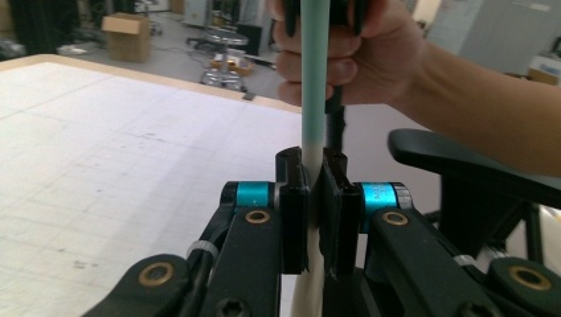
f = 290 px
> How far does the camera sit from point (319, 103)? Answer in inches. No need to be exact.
~3 inches
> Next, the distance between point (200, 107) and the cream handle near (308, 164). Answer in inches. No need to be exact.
~16 inches
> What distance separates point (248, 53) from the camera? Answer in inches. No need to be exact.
~133 inches
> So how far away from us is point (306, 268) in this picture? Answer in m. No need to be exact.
~0.09 meters
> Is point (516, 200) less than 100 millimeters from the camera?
no
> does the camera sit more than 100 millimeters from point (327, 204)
no
